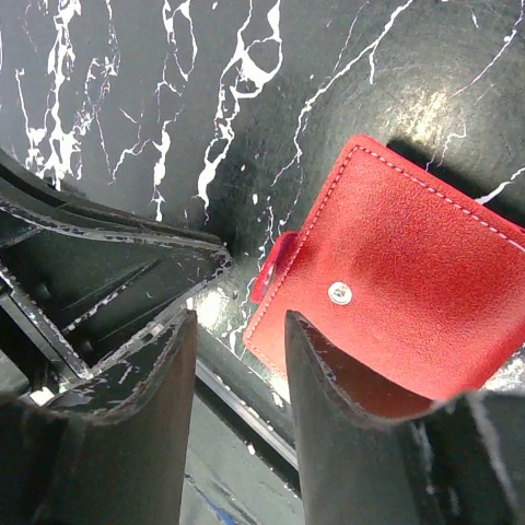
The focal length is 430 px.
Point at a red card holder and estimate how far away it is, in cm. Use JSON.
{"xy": [416, 279], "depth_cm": 14.0}
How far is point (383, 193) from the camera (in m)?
0.14
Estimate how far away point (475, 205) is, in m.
0.12
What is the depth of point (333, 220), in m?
0.15
